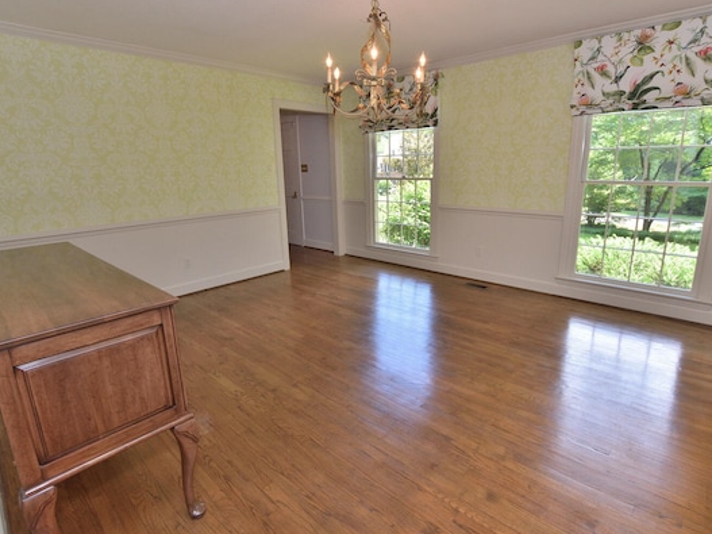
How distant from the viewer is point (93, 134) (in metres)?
3.47

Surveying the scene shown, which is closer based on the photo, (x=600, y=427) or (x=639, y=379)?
(x=600, y=427)

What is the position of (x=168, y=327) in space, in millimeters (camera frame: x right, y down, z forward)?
(-656, 212, 1405)

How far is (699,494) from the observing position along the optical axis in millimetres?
1603

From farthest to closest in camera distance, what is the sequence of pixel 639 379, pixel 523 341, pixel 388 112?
pixel 388 112 → pixel 523 341 → pixel 639 379

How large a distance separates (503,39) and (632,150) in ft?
4.96

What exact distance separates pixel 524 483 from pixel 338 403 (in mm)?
1042

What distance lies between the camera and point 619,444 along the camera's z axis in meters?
1.90

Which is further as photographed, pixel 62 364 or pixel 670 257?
pixel 670 257

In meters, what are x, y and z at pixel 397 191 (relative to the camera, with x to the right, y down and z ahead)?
(0.56, -1.00, 5.17)

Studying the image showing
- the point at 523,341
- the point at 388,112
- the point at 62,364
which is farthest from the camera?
the point at 388,112

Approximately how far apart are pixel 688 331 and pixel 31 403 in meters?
4.06

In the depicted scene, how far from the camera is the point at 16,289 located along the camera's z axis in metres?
1.56

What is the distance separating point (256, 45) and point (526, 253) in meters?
3.34

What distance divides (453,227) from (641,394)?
271cm

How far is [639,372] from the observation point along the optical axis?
251 centimetres

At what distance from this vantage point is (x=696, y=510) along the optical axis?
153 centimetres

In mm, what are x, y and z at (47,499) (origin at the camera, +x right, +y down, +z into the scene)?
(-915, 691, 1216)

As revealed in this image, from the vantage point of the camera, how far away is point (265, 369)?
270 centimetres

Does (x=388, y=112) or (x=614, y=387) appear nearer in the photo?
(x=614, y=387)

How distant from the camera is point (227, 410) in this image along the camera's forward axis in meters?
2.28

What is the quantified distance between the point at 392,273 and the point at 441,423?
292cm

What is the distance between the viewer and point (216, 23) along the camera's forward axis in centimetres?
303
